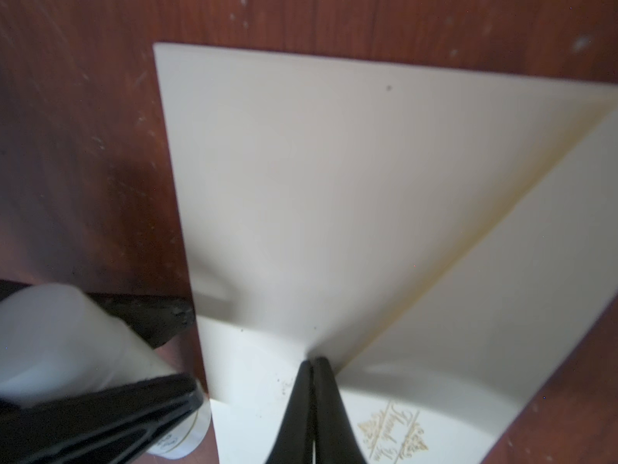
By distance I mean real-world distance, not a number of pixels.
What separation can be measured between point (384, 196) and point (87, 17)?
88 mm

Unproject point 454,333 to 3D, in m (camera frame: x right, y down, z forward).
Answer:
(0.041, 0.027, 0.072)

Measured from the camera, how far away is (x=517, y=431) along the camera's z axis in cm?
8.2

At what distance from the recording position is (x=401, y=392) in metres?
0.09

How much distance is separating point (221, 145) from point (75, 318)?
2.06 inches

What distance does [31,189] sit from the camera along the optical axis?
10.6 centimetres

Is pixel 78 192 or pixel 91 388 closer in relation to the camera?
pixel 91 388

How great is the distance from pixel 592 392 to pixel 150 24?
14.3cm

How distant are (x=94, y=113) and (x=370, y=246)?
0.09 meters

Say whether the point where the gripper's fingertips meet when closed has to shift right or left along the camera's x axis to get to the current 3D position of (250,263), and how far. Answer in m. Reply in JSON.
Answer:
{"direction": "left", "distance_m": 0.020}

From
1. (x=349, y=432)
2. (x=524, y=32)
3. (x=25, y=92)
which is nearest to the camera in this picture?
(x=524, y=32)

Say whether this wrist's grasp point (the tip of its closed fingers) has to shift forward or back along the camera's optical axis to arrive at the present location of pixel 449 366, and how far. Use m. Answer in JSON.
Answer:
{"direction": "back", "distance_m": 0.018}

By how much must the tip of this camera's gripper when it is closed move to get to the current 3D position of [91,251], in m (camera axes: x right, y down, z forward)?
(-0.092, -0.041, 0.016)

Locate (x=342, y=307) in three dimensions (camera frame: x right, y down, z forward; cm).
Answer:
(1.0, 2.2, 8.1)

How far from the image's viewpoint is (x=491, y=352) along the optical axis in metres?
0.07

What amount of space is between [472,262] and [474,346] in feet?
0.08

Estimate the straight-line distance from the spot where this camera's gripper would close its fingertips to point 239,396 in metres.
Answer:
0.05

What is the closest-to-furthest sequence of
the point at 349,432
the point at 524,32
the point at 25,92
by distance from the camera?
the point at 524,32, the point at 349,432, the point at 25,92

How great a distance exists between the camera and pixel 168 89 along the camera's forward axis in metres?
0.07

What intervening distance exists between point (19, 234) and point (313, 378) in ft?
0.49

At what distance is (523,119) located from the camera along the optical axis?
4.8 centimetres

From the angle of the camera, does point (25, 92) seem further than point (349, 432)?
Yes

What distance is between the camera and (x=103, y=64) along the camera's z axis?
0.07 meters

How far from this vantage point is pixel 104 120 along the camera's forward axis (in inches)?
3.13

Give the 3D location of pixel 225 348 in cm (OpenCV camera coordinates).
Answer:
(-3.4, 4.5, 11.0)

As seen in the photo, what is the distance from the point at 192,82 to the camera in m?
0.07

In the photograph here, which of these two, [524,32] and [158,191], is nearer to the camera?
[524,32]
